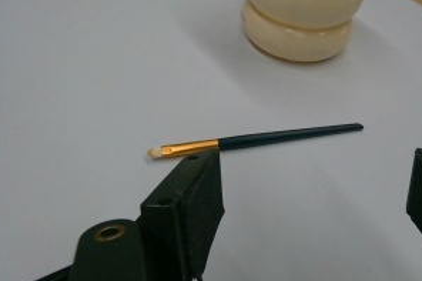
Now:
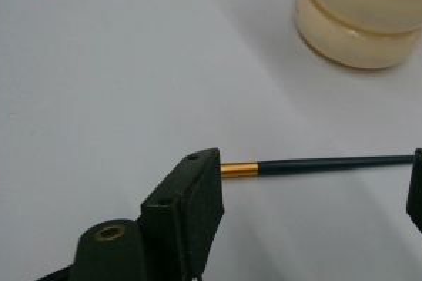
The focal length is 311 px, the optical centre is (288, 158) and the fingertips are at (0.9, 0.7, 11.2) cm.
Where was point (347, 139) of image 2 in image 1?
[297, 116]
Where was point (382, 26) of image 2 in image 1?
[314, 22]
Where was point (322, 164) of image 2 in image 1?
[277, 136]
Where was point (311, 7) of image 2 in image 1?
[253, 14]
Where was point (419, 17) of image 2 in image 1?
[346, 11]
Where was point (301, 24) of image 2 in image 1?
[248, 31]
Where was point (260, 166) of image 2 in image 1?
[220, 142]
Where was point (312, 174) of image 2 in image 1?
[268, 146]
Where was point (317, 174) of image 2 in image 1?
[272, 145]
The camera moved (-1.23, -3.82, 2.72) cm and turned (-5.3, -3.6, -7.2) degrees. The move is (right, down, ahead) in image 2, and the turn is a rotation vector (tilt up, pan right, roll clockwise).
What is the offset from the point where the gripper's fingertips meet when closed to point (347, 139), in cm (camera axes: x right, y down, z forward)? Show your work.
In image 1: (297, 116)
Lens distortion: small
With the camera's turn undone = (297, 116) rotated by (5.3, 3.6, 7.2) degrees = (324, 89)
Parallax in y = 89 - 139 = -50 px
Pixels from centre = 89 - 158 = -69 px
Depth = (focal length * move down - pixels from centre * move ahead) / parallax = (311 * (-3.82) - (-69) * 2.72) / (-50) = (-1188.02 - (-187.68)) / (-50) = -1000.34 / (-50) = 20.0 cm
Right of the camera = (x - centre x) * depth / focal length = (347 - 288) * 20.0 / 311 = 3.8 cm
Down from the camera = (y - centre y) * depth / focal length = (139 - 158) * 20.0 / 311 = -1.2 cm
Offset = (right, down, depth) - fingertips = (3.8, -1.2, 20.0) - (0.9, 0.7, 11.2) = (2.9, -1.9, 8.8) cm
Between the fingers? no
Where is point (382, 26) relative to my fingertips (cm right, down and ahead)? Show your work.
In image 1: (314, 22)
Lens distortion: small
With the camera's turn undone = (314, 22) rotated by (5.3, 3.6, 7.2) degrees = (355, -9)
Parallax in y = -9 - 26 = -35 px
Pixels from centre = -9 - 158 = -167 px
Depth = (focal length * move down - pixels from centre * move ahead) / parallax = (311 * (-3.82) - (-167) * 2.72) / (-35) = (-1188.02 - (-454.24)) / (-35) = -733.78 / (-35) = 21.0 cm
Right of the camera = (x - centre x) * depth / focal length = (382 - 288) * 21.0 / 311 = 6.3 cm
Down from the camera = (y - centre y) * depth / focal length = (26 - 158) * 21.0 / 311 = -8.9 cm
Offset = (right, down, depth) - fingertips = (6.3, -8.9, 21.0) - (0.9, 0.7, 11.2) = (5.4, -9.6, 9.8) cm
Between the fingers? no
